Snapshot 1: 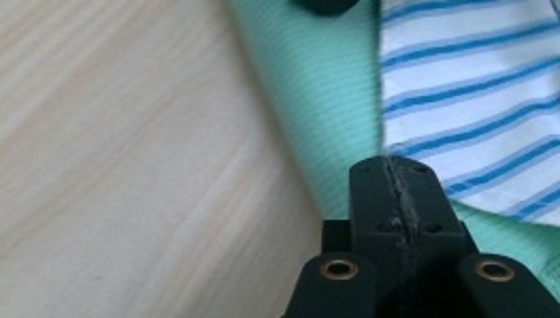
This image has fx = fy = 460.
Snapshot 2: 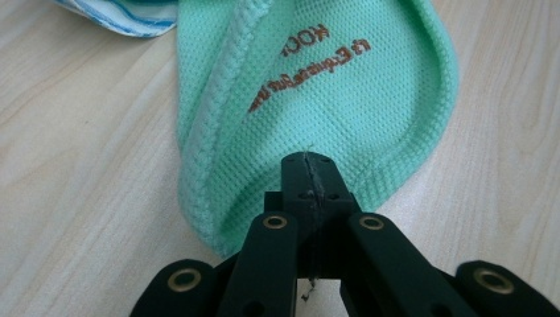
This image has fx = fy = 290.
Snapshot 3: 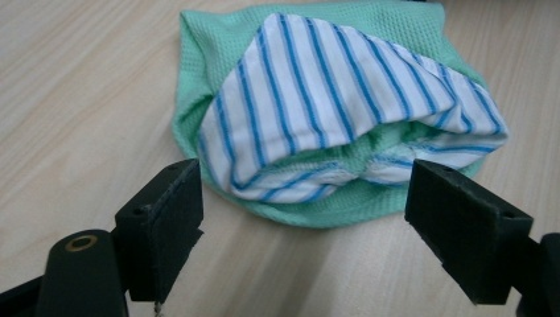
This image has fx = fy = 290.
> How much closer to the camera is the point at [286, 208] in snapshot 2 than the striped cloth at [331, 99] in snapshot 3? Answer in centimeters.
5.1
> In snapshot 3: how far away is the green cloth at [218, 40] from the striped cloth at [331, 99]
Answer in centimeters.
7.0
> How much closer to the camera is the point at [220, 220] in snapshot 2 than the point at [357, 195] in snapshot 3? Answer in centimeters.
5.6
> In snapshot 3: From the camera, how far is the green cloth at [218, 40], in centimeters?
15.1
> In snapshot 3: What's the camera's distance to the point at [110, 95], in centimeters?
15.7
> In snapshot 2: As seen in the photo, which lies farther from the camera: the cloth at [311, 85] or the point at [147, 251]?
cloth at [311, 85]
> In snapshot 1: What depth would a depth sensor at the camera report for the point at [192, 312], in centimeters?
13.1
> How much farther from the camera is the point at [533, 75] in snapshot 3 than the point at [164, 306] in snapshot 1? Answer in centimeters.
5.9
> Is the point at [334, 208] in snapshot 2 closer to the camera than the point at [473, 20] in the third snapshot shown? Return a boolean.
True
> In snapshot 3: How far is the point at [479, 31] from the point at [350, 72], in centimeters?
13.6
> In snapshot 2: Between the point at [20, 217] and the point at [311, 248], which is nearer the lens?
point at [311, 248]
